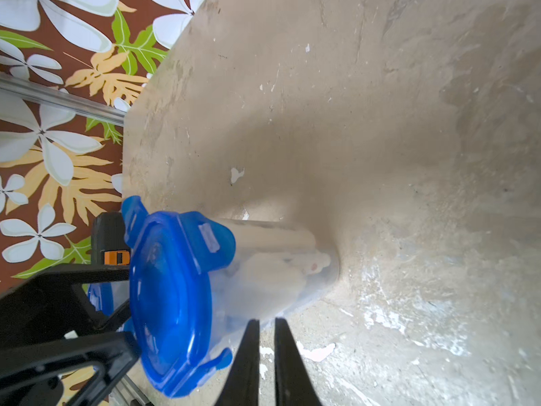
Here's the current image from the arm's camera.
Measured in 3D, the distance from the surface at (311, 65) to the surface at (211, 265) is 224 mm.
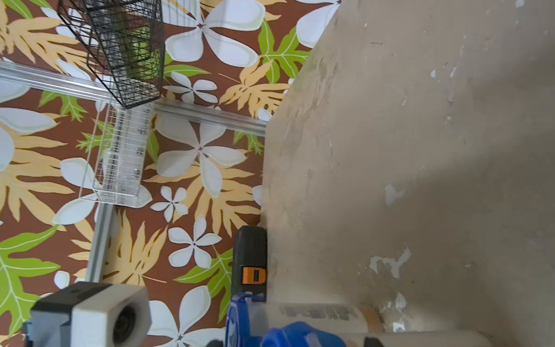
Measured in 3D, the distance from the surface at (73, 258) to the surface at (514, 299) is 855 mm.
